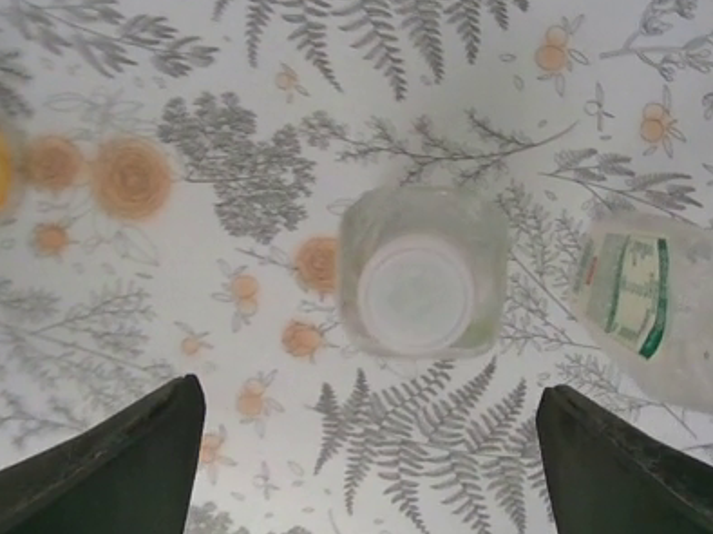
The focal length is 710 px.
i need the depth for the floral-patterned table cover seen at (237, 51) about 0.341 m
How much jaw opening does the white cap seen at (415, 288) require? about 0.031 m
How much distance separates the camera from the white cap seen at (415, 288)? about 0.192 m
